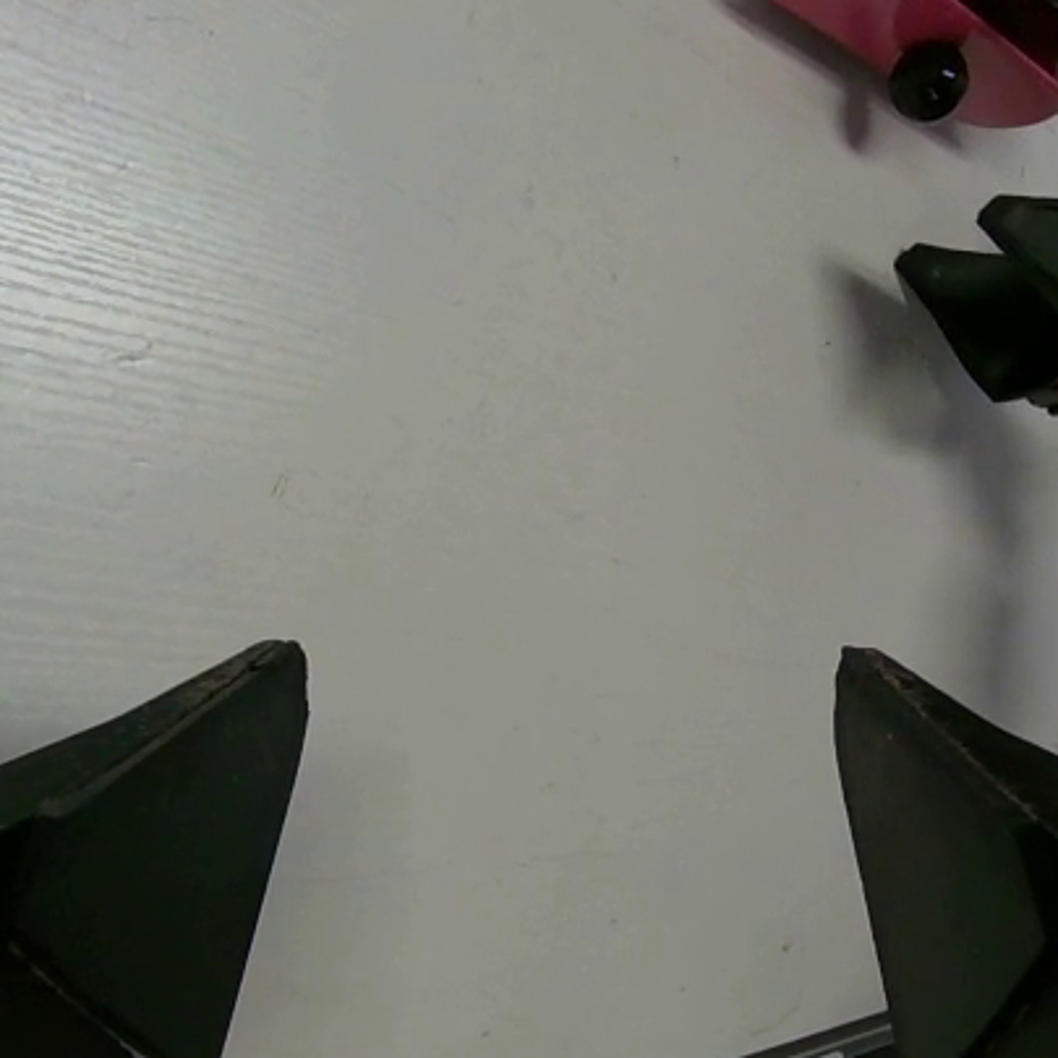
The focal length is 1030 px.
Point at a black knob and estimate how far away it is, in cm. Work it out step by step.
Position in the image: (931, 74)
Opposite edges: (889, 82), (967, 82)
Apparent size = 967 - 889 = 78 px
Actual size ≈ 3.0 cm
Distance = focal length · actual size / apparent size = 1030 · 3.0 / 78 = 39.6 cm
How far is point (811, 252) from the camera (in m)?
0.419
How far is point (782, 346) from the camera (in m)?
0.411
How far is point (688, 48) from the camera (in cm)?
36.6
